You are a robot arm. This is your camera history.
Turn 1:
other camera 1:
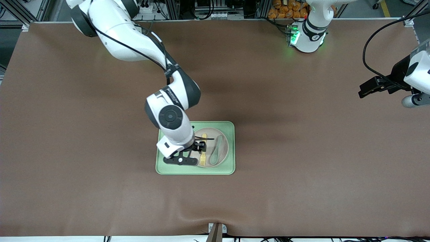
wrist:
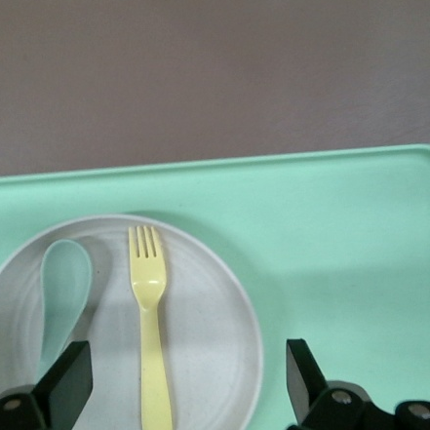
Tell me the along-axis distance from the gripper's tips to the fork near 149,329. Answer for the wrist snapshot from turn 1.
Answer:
4.1 inches along the approach axis.
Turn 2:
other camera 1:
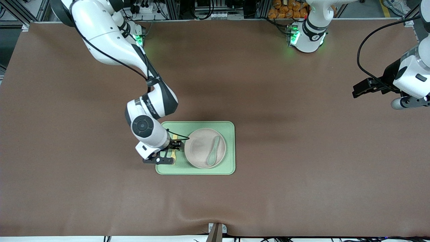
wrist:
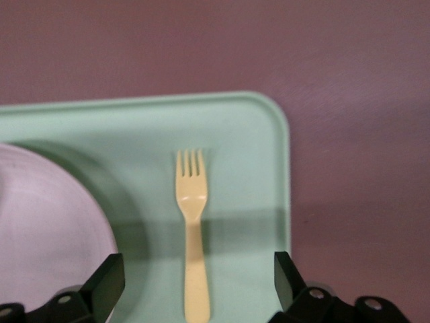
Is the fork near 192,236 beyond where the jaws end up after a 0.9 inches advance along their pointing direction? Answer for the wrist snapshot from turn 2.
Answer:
Yes
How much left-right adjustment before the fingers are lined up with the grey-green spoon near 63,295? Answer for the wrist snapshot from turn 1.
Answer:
It's 3.9 inches left.
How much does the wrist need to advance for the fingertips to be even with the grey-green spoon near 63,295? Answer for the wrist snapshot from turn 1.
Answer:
Something like 4.3 inches.
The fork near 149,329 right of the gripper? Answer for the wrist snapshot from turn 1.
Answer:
No
